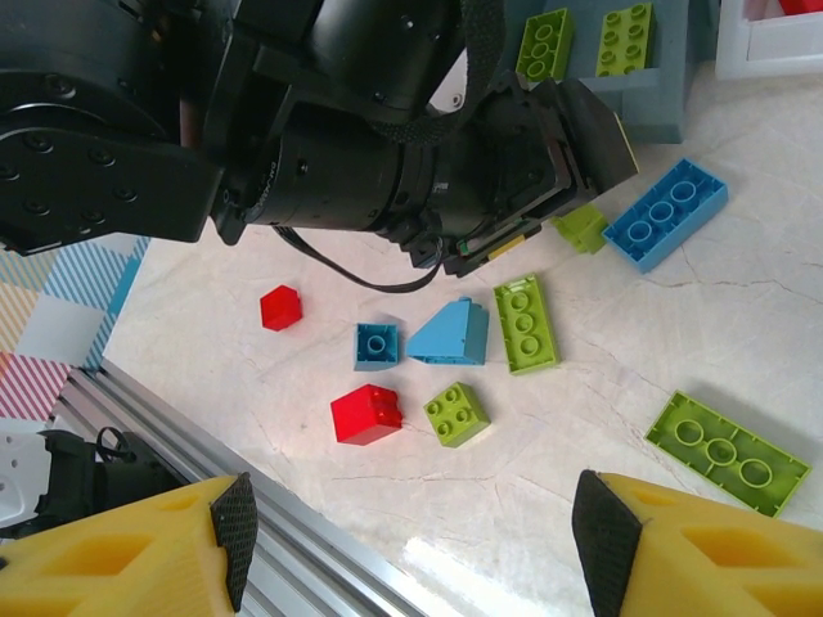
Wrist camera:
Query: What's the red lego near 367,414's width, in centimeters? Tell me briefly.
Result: Somewhere near 4.8 centimetres.
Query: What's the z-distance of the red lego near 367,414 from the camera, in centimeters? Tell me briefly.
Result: The camera is 36.1 centimetres from the red lego near 367,414.
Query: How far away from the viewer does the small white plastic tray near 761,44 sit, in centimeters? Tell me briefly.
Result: 27.2 centimetres or so.
